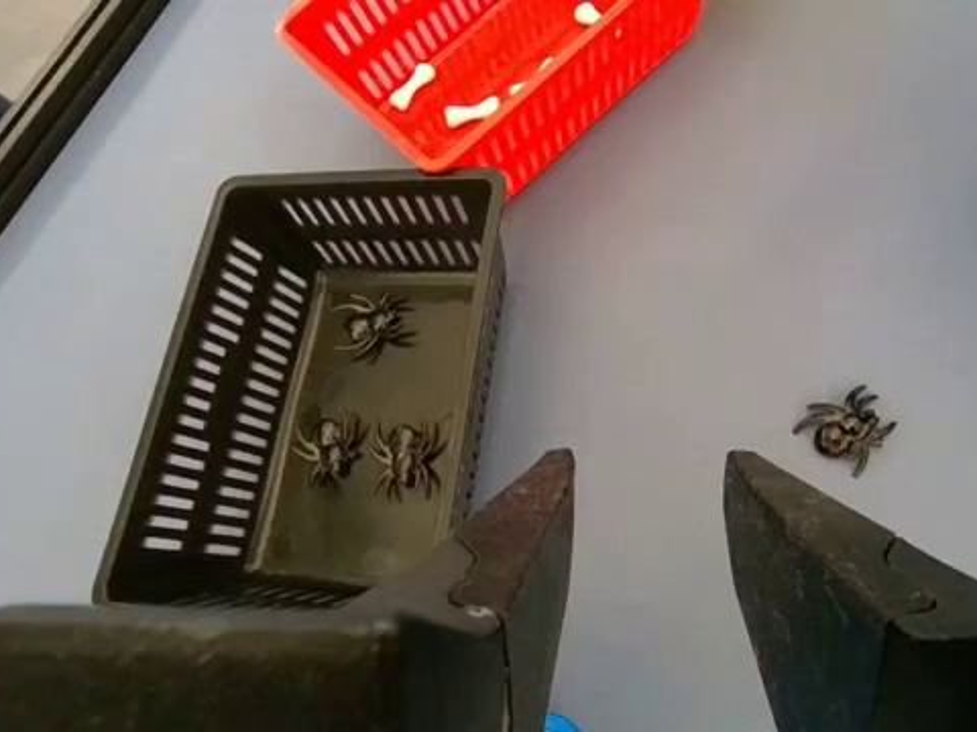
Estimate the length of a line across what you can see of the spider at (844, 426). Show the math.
Actual span: about 2.7 cm
Opposite edges: (824, 454), (869, 393)
Span in the image = sqrt((869 - 824)^2 + (454 - 393)^2) = 76 px
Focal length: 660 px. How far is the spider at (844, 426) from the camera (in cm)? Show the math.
Distance from the camera = focal length * actual span / span in the image = 660 * 2.7 / 76 = 23.4 cm
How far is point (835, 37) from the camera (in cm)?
27.6
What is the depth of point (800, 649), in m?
0.074
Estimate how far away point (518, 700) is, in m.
0.066
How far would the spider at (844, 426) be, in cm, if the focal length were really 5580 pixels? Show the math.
Distance from the camera = focal length * actual span / span in the image = 5580 * 2.7 / 76 = 198.2 cm
